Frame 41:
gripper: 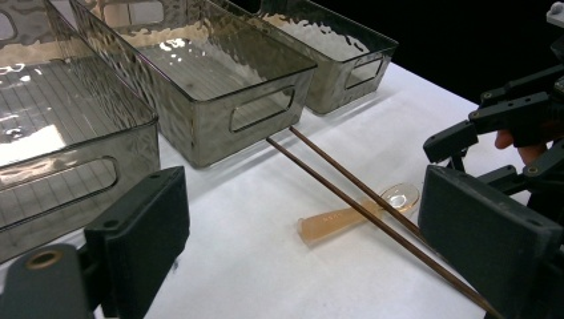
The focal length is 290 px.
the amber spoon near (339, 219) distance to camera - 25 cm
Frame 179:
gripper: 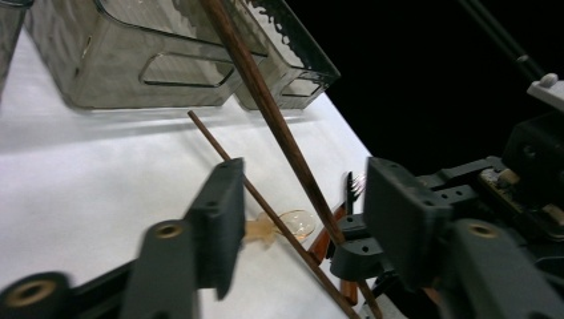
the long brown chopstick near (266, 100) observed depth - 8 cm
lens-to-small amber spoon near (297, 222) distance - 29 cm
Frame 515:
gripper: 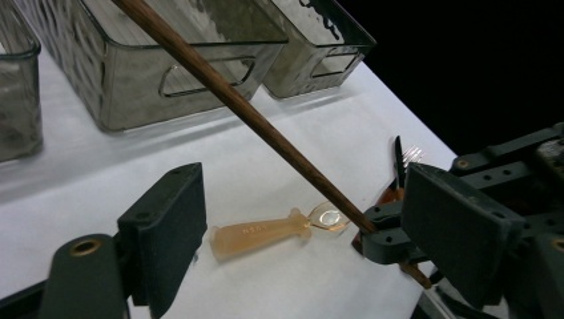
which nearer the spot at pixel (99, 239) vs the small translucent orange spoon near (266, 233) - the spot at pixel (99, 239)
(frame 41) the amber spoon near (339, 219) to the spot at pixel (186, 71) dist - 29 cm
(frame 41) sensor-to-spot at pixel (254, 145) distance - 31 cm
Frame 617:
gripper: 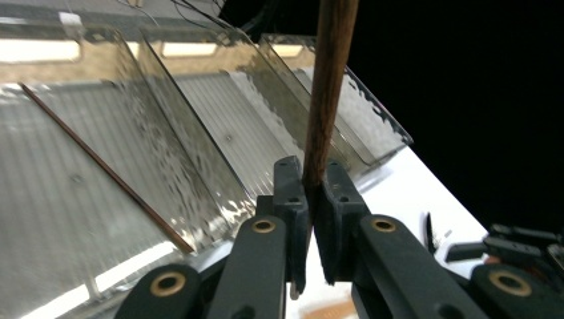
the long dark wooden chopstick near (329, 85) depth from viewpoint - 7 cm
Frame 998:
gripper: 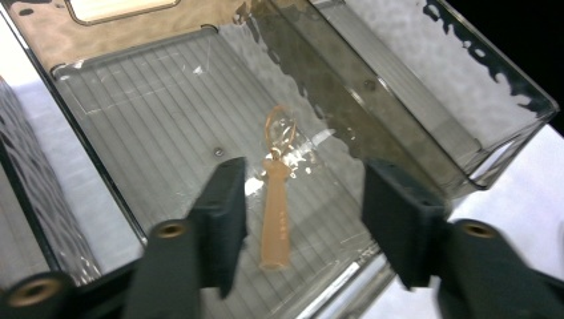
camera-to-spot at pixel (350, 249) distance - 22 cm
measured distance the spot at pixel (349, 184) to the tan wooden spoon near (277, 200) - 7 cm
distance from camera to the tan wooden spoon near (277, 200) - 22 cm
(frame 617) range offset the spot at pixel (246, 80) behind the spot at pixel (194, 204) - 19 cm
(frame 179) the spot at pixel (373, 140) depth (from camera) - 110 cm
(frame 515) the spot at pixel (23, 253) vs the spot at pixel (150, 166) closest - the spot at pixel (23, 253)
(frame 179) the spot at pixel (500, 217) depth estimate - 15 cm
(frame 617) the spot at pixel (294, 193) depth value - 9 cm
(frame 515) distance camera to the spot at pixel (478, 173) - 15 cm
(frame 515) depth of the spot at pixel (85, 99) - 20 cm
